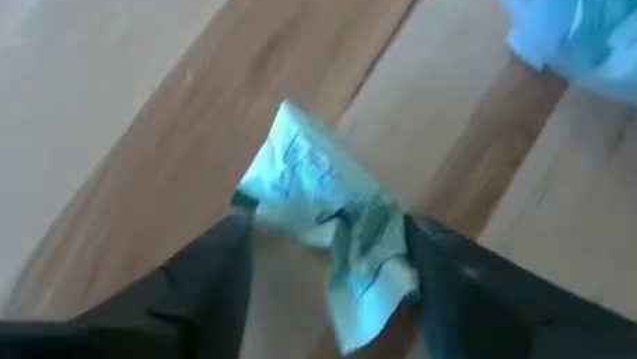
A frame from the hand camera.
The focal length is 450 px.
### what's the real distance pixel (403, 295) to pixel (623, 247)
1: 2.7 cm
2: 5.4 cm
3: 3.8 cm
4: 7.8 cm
2: 5.4 cm

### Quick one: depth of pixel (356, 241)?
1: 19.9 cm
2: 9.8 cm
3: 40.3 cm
2: 9.8 cm

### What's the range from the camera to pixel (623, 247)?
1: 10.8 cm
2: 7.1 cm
1: 10.8 cm

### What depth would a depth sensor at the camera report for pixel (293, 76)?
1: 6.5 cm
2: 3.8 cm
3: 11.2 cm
3: 11.2 cm

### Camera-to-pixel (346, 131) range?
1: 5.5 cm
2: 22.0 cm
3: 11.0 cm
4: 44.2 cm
3: 11.0 cm

